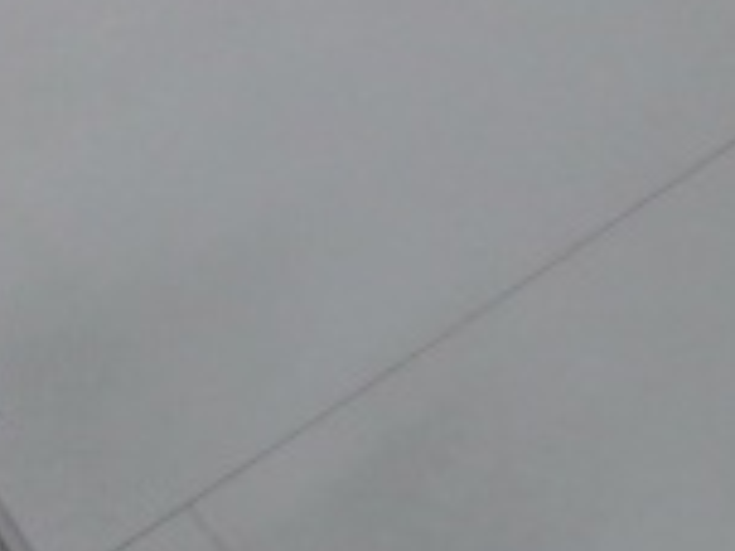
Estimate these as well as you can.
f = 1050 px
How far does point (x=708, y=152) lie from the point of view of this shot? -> 10.5 in.
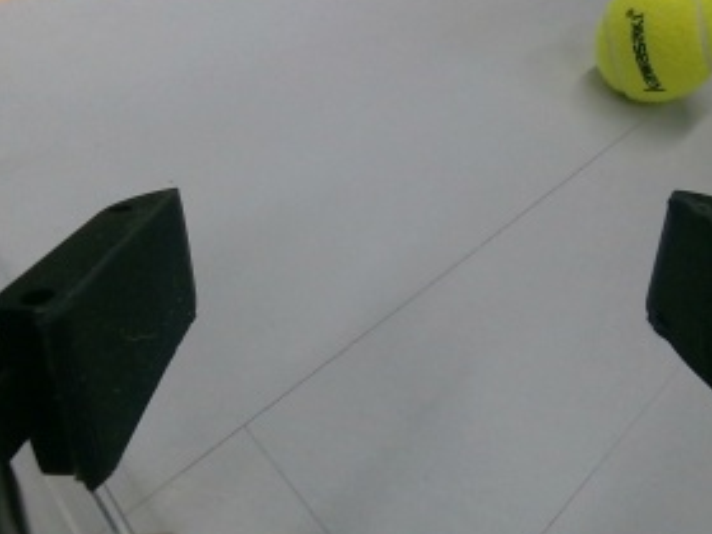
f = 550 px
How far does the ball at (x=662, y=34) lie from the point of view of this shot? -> 10.3 in.
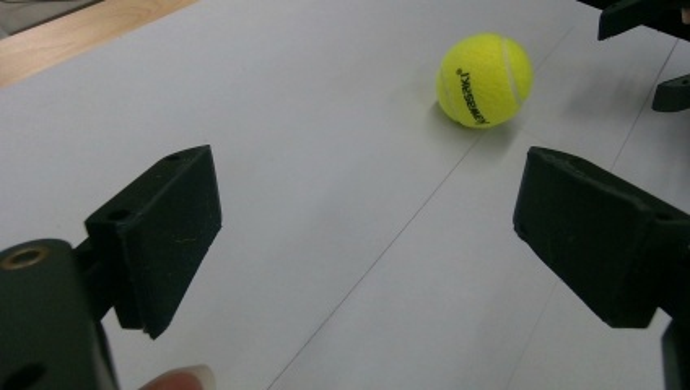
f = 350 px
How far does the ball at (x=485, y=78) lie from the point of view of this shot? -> 9.1 in.
